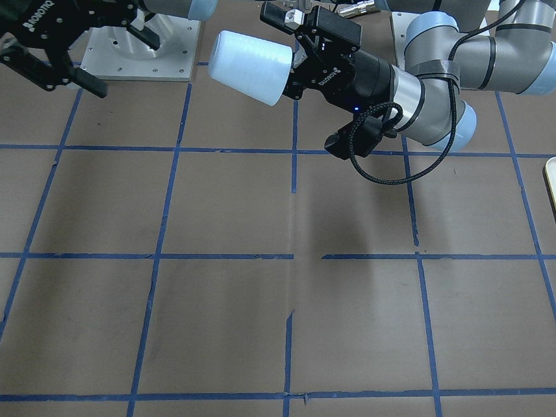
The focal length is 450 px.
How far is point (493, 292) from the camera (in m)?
0.836
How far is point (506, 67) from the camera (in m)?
0.627
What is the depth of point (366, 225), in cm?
89.4
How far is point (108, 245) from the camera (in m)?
0.844
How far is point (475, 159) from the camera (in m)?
0.985
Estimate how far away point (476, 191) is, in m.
0.943
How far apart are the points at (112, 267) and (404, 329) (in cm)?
54.1
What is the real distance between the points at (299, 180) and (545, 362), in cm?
56.2
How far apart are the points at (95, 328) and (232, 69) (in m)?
0.534
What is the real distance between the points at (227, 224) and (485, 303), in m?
0.508
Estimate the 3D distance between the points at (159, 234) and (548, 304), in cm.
74.0
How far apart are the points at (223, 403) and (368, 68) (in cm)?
56.4
